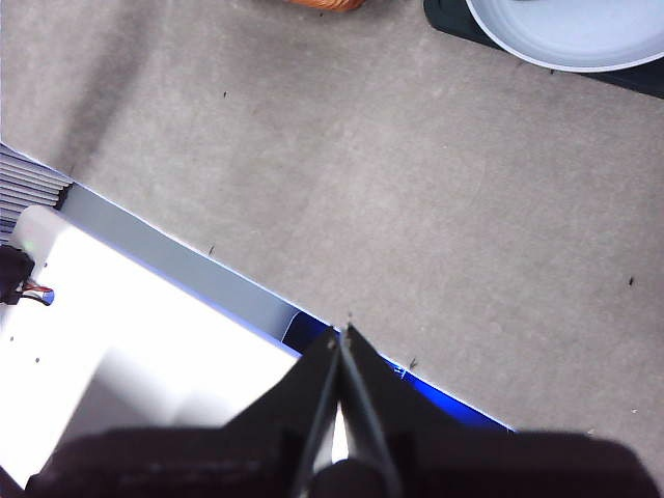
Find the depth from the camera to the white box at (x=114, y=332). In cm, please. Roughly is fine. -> 47cm
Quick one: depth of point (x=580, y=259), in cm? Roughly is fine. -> 34cm
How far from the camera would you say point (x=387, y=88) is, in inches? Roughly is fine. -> 16in
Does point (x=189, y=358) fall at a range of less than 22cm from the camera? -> nope
